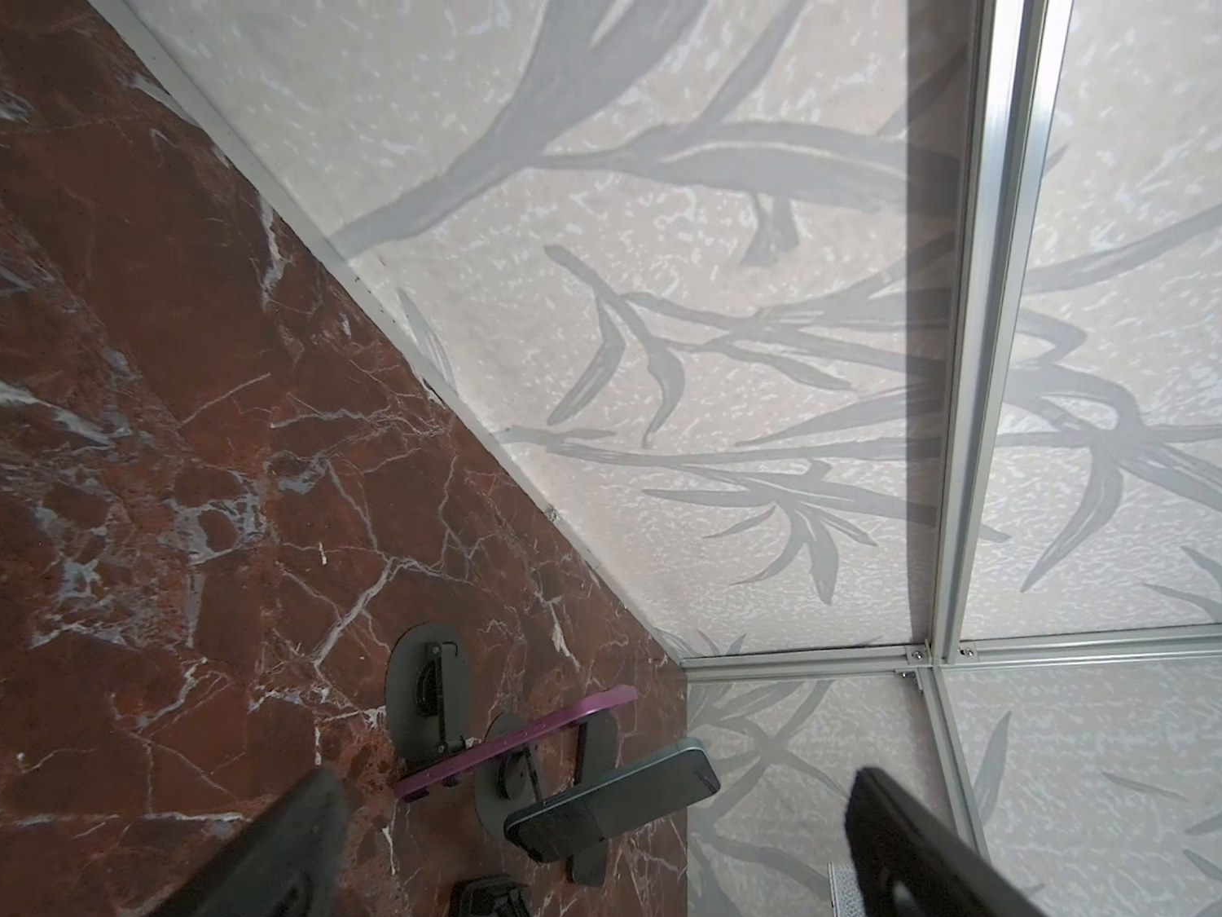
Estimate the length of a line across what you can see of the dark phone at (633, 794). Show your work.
Physical size ≈ 14.6 cm
Opposite edges: (518, 845), (709, 762)
Size in the image = √((709 − 518)² + (845 − 762)²) = 208 px
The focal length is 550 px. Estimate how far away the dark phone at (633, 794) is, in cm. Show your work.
Depth = focal length × physical size ÷ size in the image = 550 × 14.6 ÷ 208 = 38.6 cm
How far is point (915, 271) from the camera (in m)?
0.372
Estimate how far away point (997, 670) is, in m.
0.788
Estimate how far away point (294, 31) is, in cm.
29.2
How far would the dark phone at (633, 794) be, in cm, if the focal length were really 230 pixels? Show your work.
Depth = focal length × physical size ÷ size in the image = 230 × 14.6 ÷ 208 = 16.1 cm
